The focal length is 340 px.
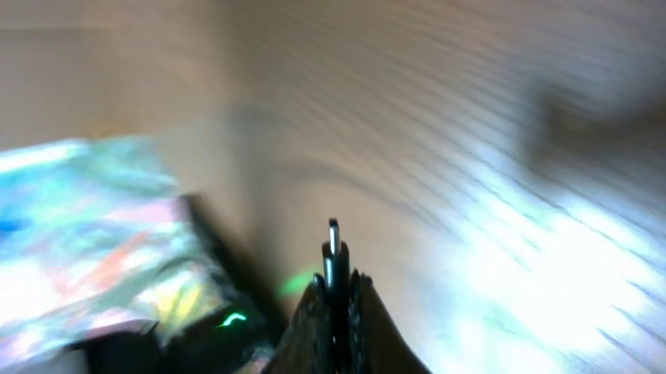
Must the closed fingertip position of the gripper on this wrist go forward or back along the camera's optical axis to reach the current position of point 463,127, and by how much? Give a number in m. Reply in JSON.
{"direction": "forward", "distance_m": 0.025}

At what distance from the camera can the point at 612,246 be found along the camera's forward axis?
0.312 feet

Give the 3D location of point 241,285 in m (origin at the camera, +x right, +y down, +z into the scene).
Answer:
(-0.093, 0.106, 0.357)

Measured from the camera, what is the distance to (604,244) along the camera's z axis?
0.10 meters

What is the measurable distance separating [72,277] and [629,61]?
108.8 cm

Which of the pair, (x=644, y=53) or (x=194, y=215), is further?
(x=194, y=215)

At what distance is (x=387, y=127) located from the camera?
0.15m

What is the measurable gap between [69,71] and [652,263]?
807mm

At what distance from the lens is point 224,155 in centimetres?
32.4

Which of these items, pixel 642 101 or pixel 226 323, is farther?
pixel 226 323

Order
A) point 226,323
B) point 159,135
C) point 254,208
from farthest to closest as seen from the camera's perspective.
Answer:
point 159,135
point 226,323
point 254,208

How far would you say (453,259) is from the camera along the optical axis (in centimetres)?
14.2

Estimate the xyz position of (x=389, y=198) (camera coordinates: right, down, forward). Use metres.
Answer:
(0.028, 0.006, 0.161)

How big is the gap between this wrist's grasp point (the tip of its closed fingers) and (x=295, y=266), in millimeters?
183

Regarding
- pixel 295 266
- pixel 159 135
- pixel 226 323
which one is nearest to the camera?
pixel 295 266

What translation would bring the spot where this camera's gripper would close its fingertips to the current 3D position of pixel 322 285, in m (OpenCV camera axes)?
(-0.002, -0.009, -0.007)

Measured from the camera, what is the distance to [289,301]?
308 millimetres

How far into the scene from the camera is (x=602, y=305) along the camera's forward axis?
0.10m

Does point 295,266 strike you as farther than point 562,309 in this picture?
Yes

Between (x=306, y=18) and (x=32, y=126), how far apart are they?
717 mm

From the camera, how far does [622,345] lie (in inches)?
3.97

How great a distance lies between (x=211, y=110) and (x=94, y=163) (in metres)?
0.58

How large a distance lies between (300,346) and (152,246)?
40.13 inches

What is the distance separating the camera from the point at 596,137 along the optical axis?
90 mm

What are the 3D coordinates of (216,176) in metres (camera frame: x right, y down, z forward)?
(-0.122, -0.010, 0.363)

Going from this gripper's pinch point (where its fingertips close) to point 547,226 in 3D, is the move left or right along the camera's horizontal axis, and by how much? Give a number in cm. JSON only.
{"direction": "right", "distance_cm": 7.0}

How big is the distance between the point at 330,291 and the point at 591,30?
0.09m
